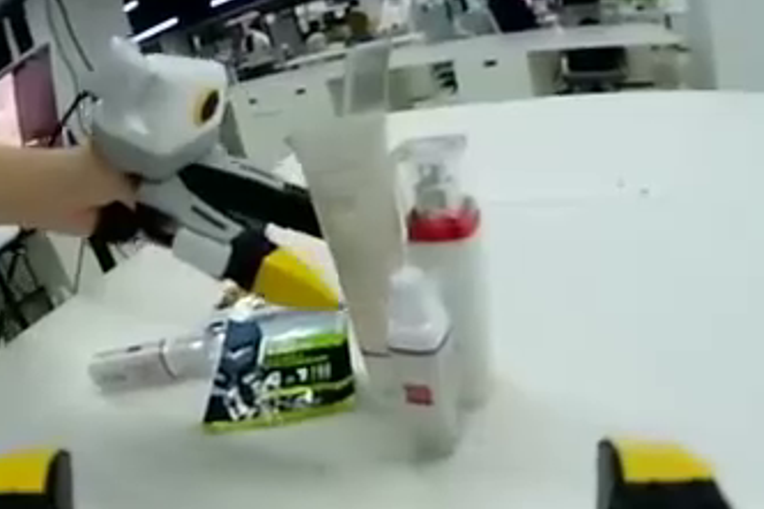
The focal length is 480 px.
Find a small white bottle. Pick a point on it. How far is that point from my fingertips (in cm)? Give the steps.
Where the fingertips would meet: at (374, 431), depth ~ 12.8 cm
Small white bottle: at (422, 346), depth ~ 22.5 cm
Forward = object depth - fingertip depth = 22.5 - 12.8 = 9.7 cm
Right of the fingertips ~ 3.1 cm
Down from the fingertips ~ -0.2 cm
Straight-line distance = sqrt(forward**2 + right**2 + down**2) = sqrt(9.7**2 + 3.1**2 + (-0.2)**2) = 10.2 cm
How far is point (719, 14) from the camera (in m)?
1.657
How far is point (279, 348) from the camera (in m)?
0.395
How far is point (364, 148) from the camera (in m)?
0.256
